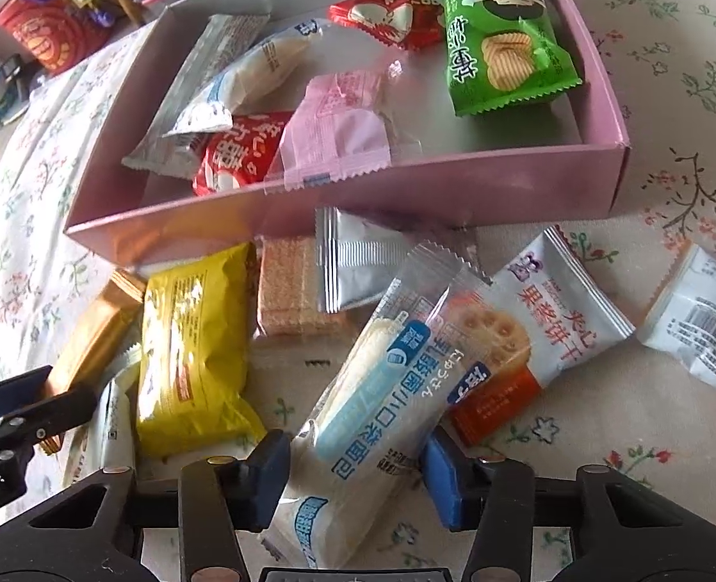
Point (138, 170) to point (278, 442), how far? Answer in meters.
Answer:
About 0.200 meters.
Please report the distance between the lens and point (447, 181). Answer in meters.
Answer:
About 0.164 meters.
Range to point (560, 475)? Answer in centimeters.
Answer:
About 14.2 centimeters.
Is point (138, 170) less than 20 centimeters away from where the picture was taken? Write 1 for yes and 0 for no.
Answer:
0
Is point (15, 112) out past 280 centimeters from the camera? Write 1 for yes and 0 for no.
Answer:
0
